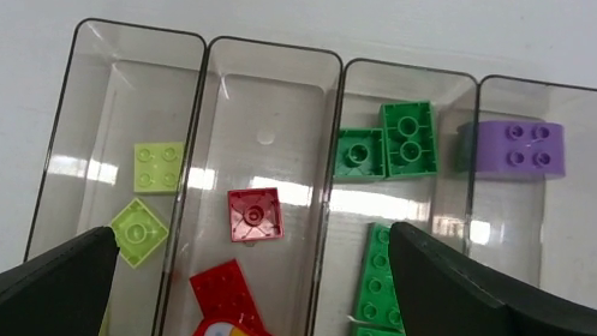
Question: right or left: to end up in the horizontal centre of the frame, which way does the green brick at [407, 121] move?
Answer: Left.

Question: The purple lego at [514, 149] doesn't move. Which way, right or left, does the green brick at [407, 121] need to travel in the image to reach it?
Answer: Right.

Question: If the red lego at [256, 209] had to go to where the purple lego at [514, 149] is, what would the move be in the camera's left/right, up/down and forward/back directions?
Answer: 0.157 m right; 0.038 m up; 0.023 m back.

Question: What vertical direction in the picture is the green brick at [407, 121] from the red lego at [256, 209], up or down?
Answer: Up.

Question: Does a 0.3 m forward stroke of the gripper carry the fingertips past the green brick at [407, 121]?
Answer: Yes.

